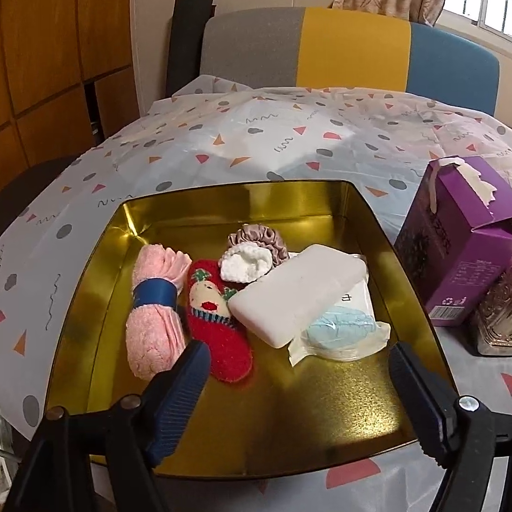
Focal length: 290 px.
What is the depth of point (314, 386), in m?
0.201
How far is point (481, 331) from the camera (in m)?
0.219
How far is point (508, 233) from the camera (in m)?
0.172
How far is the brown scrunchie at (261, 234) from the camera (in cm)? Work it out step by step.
Real span ~ 4.8 cm
Edges: (235, 232), (288, 253)
Apparent span = sqrt((288 - 235)**2 + (253 - 232)**2) = 57 px
Distance = focal length * real span / apparent span = 290 * 4.8 / 57 = 24.4 cm
